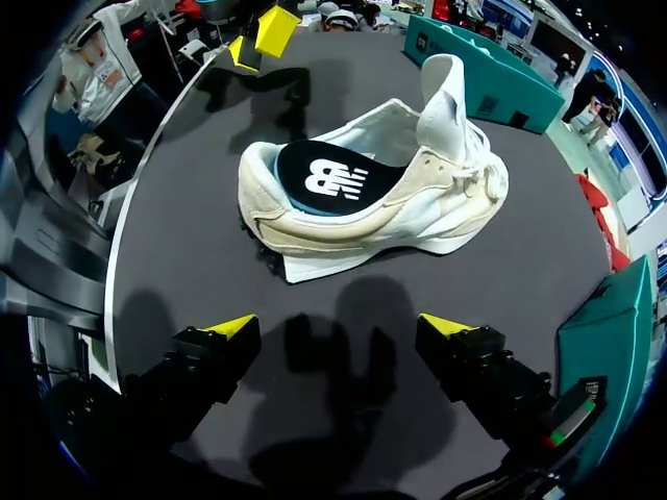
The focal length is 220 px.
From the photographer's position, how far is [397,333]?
0.603ft

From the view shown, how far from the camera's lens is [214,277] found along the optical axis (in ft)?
0.665

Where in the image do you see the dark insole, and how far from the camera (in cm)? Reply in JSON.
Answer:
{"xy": [328, 179], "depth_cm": 14.7}

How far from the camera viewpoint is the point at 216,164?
264 millimetres

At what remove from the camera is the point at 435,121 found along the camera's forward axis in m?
0.101

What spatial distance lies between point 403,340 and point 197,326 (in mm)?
205

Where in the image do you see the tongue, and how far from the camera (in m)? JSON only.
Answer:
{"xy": [443, 99], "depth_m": 0.092}

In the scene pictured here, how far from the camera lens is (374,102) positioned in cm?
32.0

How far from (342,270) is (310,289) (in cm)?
3.5

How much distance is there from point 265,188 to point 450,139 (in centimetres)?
11.5

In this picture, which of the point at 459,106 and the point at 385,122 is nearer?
the point at 459,106

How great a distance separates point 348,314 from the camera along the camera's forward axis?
0.192m

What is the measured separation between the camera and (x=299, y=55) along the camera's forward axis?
1.398 feet

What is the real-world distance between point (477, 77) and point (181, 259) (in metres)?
0.518

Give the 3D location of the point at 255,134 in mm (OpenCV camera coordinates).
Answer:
(-122, -155, 286)

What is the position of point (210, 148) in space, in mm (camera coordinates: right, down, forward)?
(-198, -140, 279)

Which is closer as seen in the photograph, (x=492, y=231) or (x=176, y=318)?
(x=176, y=318)

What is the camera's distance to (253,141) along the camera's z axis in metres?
0.280

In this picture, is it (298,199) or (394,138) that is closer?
(298,199)

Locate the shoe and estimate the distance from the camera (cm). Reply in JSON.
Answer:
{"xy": [365, 198], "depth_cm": 14.8}
